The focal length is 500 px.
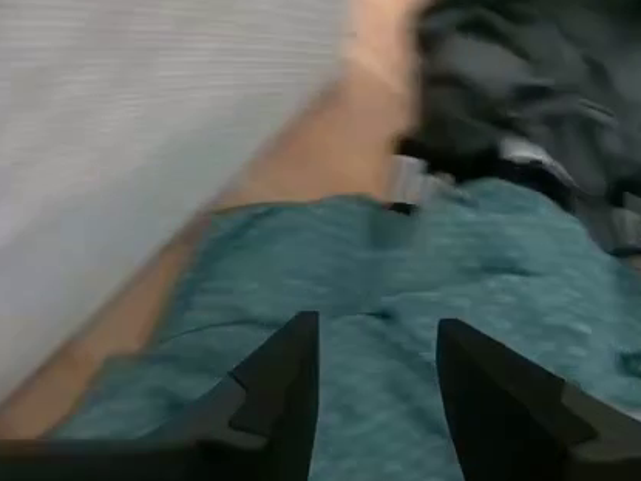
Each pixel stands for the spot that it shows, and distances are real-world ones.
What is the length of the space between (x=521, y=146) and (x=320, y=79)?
0.371 ft

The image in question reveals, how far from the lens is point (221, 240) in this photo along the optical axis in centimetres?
25.2

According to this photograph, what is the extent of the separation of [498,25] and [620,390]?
17.7 centimetres

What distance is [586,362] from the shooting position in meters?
0.182

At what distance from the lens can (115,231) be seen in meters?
0.213

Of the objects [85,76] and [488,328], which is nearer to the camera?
[85,76]

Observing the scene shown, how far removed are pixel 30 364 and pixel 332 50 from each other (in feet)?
0.688

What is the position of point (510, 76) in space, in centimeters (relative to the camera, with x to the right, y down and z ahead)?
(8.4, -7.2, 21.7)

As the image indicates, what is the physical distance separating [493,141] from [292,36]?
0.326 ft

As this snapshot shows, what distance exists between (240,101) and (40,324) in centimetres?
12.8

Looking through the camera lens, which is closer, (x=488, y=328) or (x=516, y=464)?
(x=516, y=464)

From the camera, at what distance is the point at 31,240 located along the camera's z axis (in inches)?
6.93

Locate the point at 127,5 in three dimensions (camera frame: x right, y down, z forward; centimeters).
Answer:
(-5.4, -6.6, 14.2)

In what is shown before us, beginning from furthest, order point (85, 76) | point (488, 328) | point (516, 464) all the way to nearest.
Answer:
point (488, 328)
point (85, 76)
point (516, 464)

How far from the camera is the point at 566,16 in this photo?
238mm

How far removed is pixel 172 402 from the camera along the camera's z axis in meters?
0.207

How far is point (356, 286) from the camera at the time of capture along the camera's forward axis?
0.234m

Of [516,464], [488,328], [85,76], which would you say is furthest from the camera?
[488,328]

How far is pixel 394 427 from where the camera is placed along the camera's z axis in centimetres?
18.8

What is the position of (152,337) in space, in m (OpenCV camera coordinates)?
(-0.081, 0.047, 0.242)

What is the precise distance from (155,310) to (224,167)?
81mm

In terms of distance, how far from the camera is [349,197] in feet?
0.855
